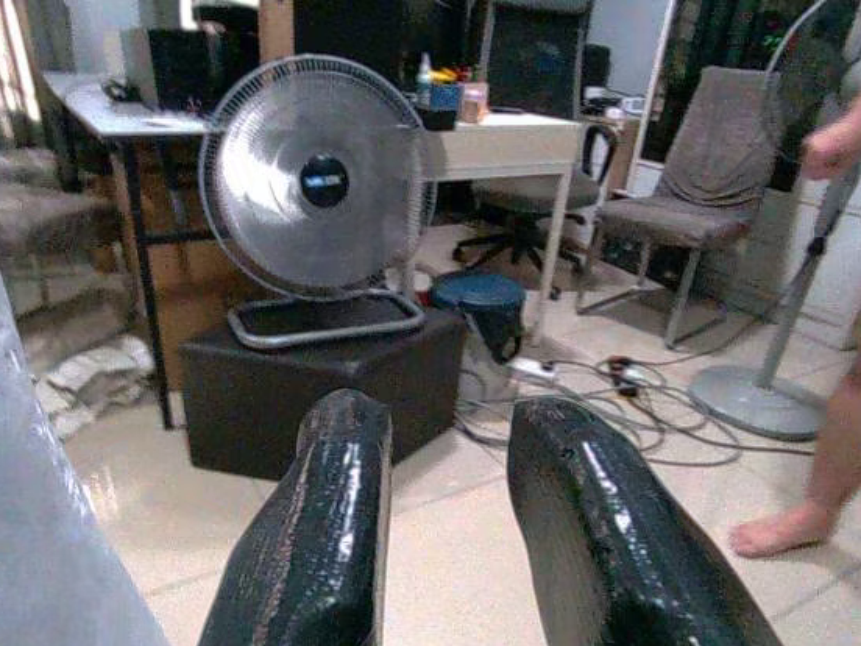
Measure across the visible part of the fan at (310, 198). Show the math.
Physical span ≈ 40.0 cm
Edges: (206, 213), (429, 182)
Apparent span = √((429 - 206)² + (213 - 182)²) = 225 px
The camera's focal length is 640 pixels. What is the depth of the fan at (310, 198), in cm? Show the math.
Distance from the camera = focal length × physical span / apparent span = 640 × 40.0 / 225 = 113.8 cm
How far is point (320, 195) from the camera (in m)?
1.099
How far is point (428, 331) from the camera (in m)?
1.250
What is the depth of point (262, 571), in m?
0.062
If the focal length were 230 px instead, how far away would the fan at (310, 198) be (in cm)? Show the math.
Distance from the camera = focal length × physical span / apparent span = 230 × 40.0 / 225 = 40.9 cm
